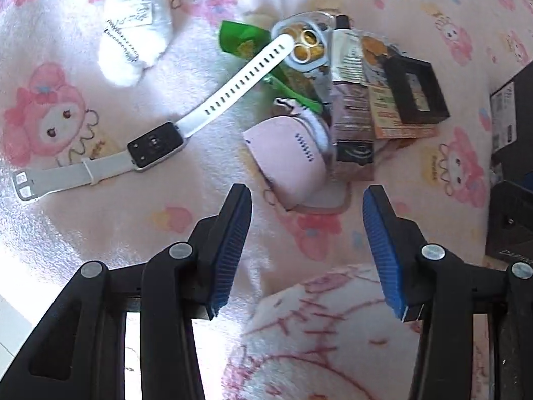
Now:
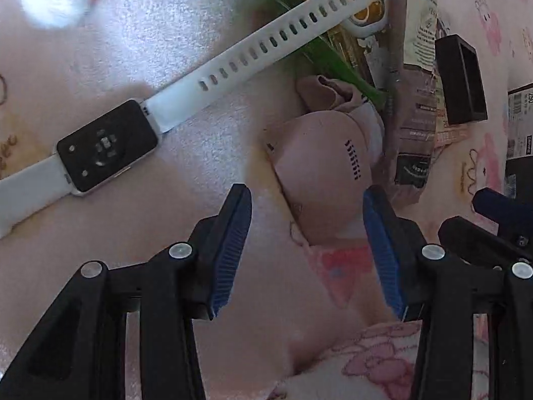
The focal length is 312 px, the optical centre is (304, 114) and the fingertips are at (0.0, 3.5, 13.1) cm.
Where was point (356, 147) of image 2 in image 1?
[305, 138]
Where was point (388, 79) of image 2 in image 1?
[327, 94]
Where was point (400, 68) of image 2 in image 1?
[332, 85]
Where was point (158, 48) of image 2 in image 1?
[182, 94]
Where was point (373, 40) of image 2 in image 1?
[317, 72]
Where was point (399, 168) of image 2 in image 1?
[340, 151]
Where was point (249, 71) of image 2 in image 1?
[231, 101]
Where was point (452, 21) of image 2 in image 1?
[407, 45]
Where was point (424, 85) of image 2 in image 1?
[352, 93]
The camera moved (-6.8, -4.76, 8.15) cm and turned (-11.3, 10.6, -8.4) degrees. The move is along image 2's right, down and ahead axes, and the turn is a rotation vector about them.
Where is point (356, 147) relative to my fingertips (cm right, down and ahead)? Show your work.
Match in image 1: (305, 138)
Lens distortion: small
Corrected for the turn = (305, 138) rotated by (11.3, -10.6, 8.4) degrees = (248, 72)
Shift in x = 248 − 356 = -108 px
Pixels from centre = 248 − 304 = -56 px
Depth = (focal length × move right − pixels from centre × move ahead) / shift = (312 × (-6.8) − (-56) × 8.15) / (-108) = (-2121.6 − (-456.4)) / (-108) = -1665.2 / (-108) = 15.4 cm
Right of the camera = (x − centre x) × depth / focal length = (356 − 304) × 15.4 / 312 = 2.6 cm
Down from the camera = (y − centre y) × depth / focal length = (147 − 114) × 15.4 / 312 = 1.6 cm
From the fingertips = (right, down, depth) − fingertips = (2.6, 1.6, 15.4) − (0.0, 3.5, 13.1) = (2.6, -1.9, 2.3) cm
Between the fingers? no
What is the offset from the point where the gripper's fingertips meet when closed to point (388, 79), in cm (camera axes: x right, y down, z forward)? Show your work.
Match in image 1: (327, 94)
Lens distortion: small
Corrected for the turn = (327, 94) rotated by (11.3, -10.6, 8.4) degrees = (276, 30)
Shift in x = 276 − 388 = -112 px
Pixels from centre = 276 − 304 = -28 px
Depth = (focal length × move right − pixels from centre × move ahead) / shift = (312 × (-6.8) − (-28) × 8.15) / (-112) = (-2121.6 − (-228.2)) / (-112) = -1893.4 / (-112) = 16.9 cm
Right of the camera ≈ 4.7 cm
Down from the camera ≈ -2.0 cm
From the fingertips = (right, down, depth) − fingertips = (4.7, -2.0, 16.9) − (0.0, 3.5, 13.1) = (4.7, -5.5, 3.8) cm
Between the fingers? no
